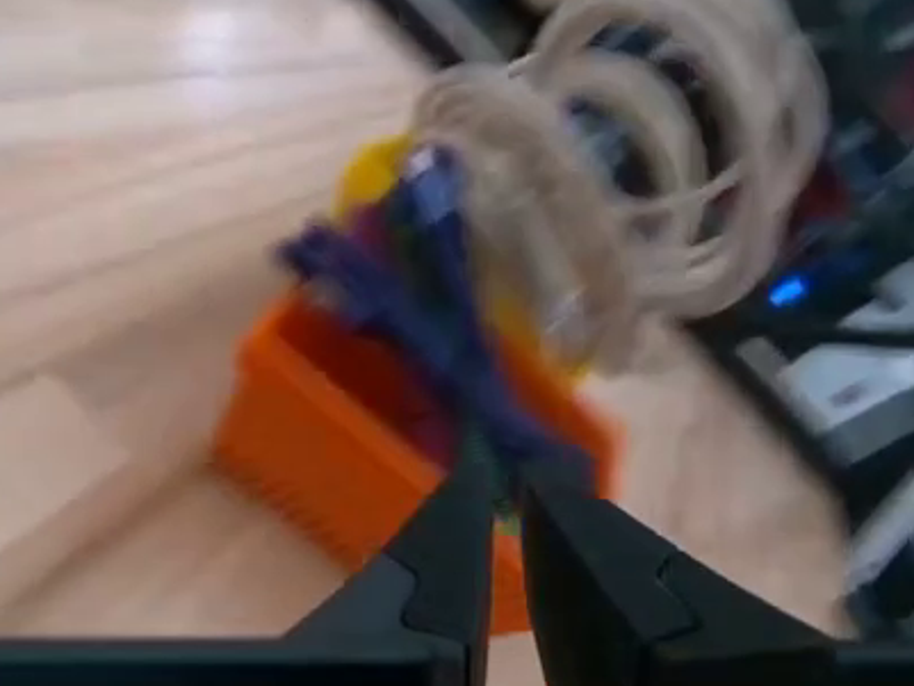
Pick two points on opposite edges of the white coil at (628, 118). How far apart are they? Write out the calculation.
Real size ≈ 14.5 cm
Edge pixels: (555, 9), (745, 292)
Size in the image = √((745 - 555)² + (292 - 9)²) = 341 px
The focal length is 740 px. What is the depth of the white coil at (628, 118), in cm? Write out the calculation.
Distance from the camera = focal length · real size / size in the image = 740 · 14.5 / 341 = 31.5 cm
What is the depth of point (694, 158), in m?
0.31
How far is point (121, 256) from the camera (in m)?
0.31
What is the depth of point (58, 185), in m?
0.31
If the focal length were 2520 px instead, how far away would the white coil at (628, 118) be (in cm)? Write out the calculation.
Distance from the camera = focal length · real size / size in the image = 2520 · 14.5 / 341 = 107.2 cm
